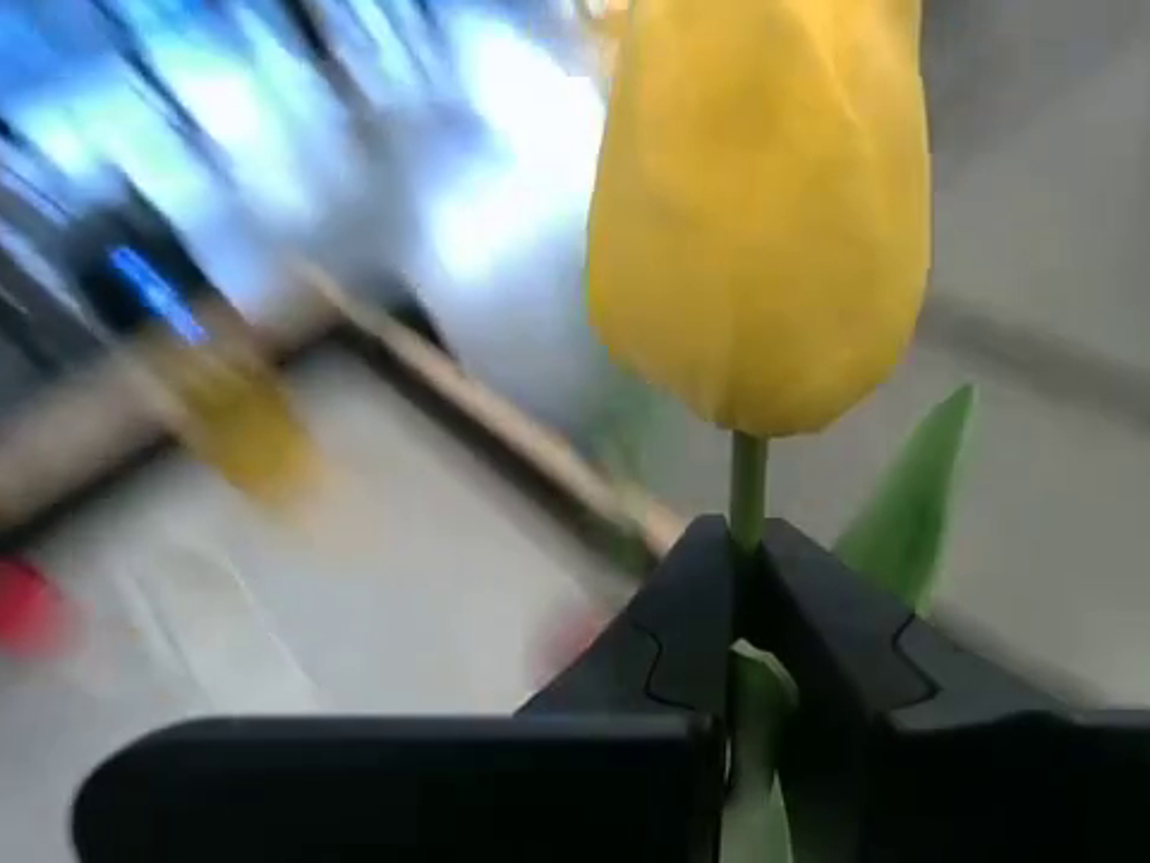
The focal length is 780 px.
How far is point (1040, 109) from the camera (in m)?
2.448
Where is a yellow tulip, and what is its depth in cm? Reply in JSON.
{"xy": [763, 183], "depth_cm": 8.0}
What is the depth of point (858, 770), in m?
0.065
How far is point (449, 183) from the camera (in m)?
2.855
